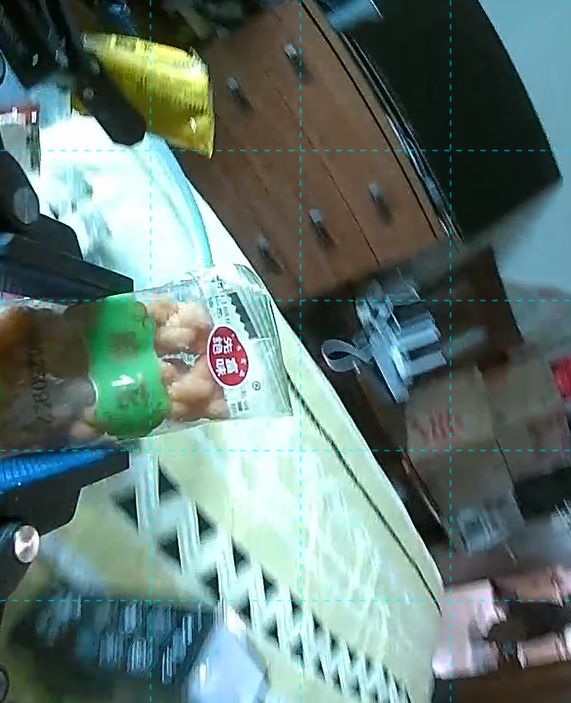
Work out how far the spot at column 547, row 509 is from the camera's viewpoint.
approx. 188.1 cm

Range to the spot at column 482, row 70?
approx. 124.3 cm

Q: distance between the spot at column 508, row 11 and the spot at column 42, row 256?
approx. 174.3 cm

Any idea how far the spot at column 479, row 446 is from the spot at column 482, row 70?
approx. 124.9 cm

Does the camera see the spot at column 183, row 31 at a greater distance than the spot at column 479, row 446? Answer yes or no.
no

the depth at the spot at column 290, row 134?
approx. 118.6 cm

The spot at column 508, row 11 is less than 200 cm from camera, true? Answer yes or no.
yes

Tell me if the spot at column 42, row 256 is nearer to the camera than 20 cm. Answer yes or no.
yes

